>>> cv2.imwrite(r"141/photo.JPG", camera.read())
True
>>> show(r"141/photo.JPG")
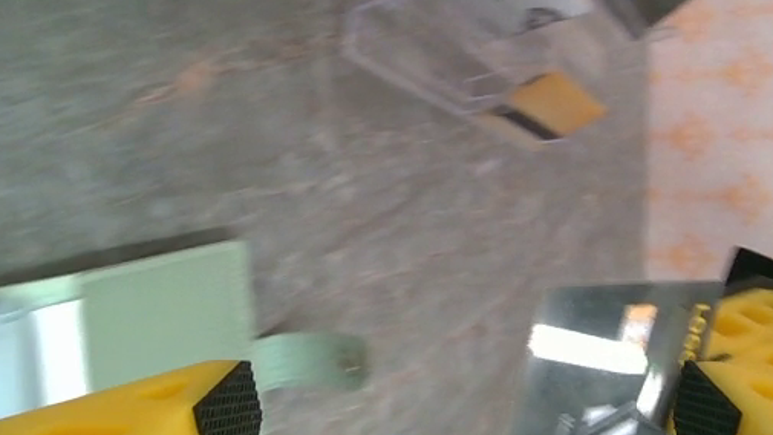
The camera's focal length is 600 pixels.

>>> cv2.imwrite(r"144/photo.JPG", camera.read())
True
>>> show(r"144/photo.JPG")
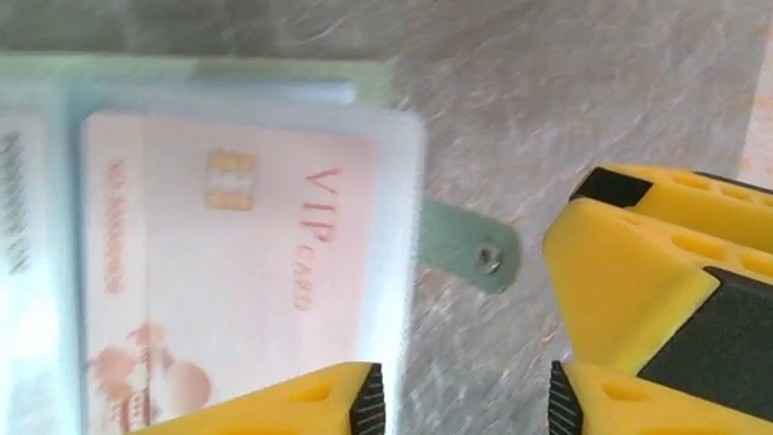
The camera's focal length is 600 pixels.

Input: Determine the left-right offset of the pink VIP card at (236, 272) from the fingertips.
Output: 0.051 m to the left
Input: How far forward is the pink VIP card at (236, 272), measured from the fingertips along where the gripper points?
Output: Around 0.040 m
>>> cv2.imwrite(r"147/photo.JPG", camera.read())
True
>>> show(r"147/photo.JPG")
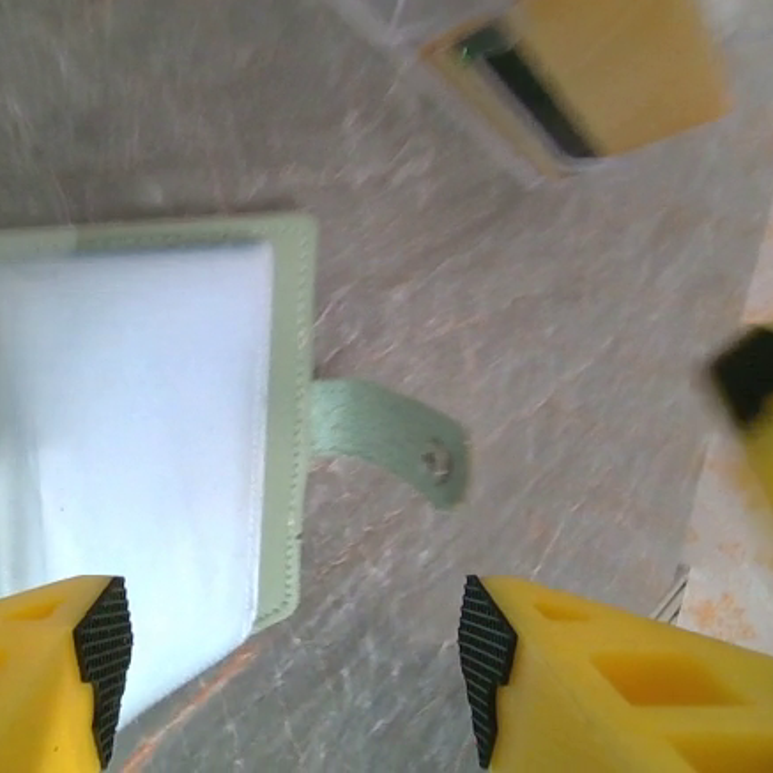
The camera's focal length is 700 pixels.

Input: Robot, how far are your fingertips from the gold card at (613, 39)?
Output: Around 0.152 m
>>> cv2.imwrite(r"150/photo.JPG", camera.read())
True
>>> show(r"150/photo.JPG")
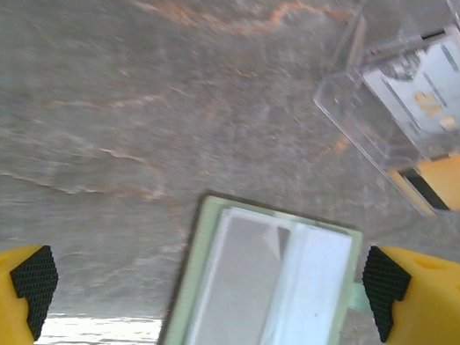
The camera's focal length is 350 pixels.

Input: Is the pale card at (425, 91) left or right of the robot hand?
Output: Right
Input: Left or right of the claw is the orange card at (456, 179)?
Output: Right
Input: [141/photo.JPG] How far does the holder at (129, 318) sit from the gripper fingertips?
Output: Around 0.142 m
